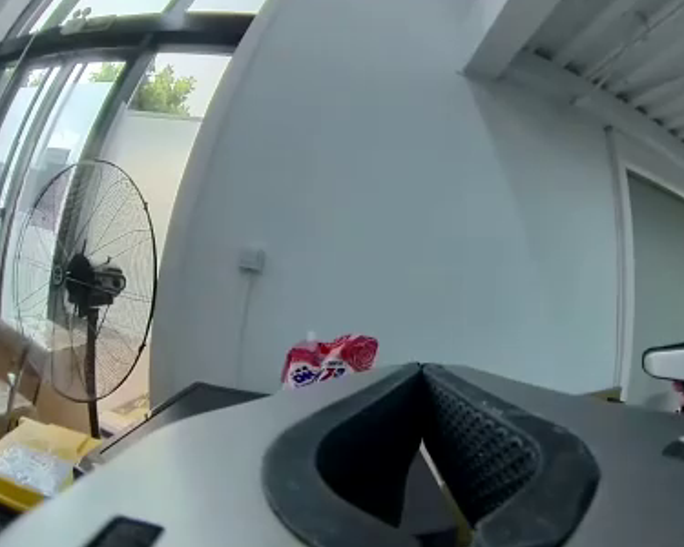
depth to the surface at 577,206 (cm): 114.4
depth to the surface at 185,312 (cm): 108.1
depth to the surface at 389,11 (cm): 114.6
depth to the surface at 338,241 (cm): 110.3
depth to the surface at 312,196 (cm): 110.9
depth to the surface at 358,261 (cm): 109.8
